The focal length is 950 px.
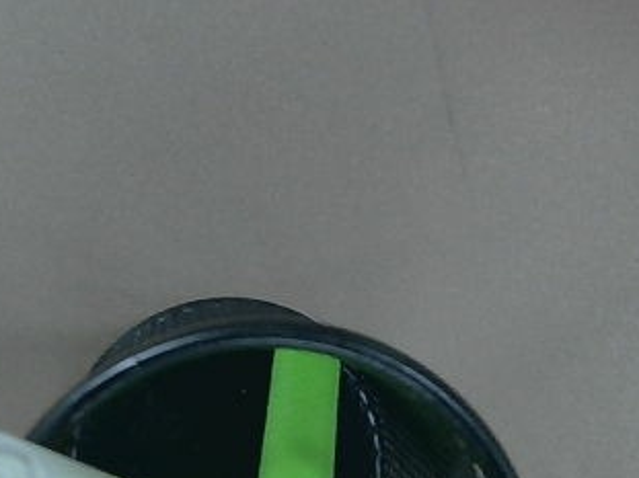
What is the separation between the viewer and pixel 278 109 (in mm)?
239

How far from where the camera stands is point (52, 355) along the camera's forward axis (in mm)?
231

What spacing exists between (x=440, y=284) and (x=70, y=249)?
0.094m

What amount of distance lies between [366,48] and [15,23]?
0.086 m

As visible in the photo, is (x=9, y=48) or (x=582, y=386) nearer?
(x=9, y=48)

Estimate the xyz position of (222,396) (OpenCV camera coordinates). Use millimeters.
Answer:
(-23, 38, 227)

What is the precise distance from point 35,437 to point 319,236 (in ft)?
0.364

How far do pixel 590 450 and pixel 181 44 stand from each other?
5.86 inches

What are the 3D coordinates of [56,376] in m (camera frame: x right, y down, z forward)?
(-0.065, 0.034, 0.231)

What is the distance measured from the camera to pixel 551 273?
0.250 m

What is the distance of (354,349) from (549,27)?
0.135 meters

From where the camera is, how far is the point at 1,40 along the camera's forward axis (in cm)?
22.9

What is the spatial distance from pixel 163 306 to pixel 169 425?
0.030 meters

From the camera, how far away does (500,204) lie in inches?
9.75

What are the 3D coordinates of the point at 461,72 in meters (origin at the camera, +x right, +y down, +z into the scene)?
(0.036, -0.042, 0.246)

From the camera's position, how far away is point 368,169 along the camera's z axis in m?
0.242

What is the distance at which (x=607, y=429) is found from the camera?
25.2 cm

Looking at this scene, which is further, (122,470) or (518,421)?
(518,421)

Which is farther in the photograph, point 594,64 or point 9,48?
point 594,64

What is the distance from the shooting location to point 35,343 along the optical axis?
23.0 centimetres

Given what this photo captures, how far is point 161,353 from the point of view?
0.473 ft
